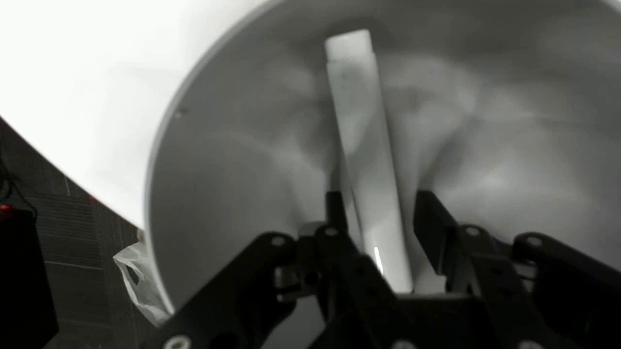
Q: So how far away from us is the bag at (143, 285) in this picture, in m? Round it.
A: Around 0.81 m
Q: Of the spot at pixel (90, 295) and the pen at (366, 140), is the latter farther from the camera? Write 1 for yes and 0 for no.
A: 0
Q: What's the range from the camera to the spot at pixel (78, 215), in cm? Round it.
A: Around 112 cm
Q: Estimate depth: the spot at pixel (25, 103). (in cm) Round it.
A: Around 18 cm
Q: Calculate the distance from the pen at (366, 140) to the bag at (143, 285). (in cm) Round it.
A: Around 83 cm
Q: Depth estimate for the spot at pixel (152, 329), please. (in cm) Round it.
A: Around 128 cm
